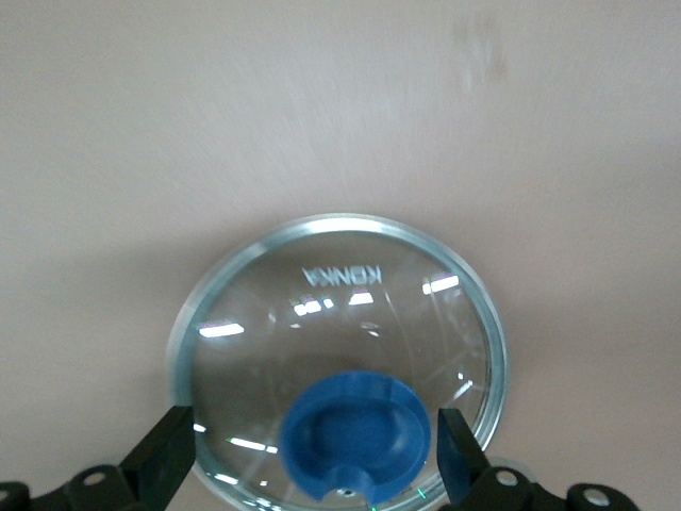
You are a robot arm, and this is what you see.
- Is the pointing axis of your fingers within 2 centimetres of the lid seen at 332,295? True or false?
- False
- The lid seen at 332,295 — how far ahead of the fingertips along the approach axis? (Unit: centimeters) A rough figure will do.
- Approx. 5 centimetres
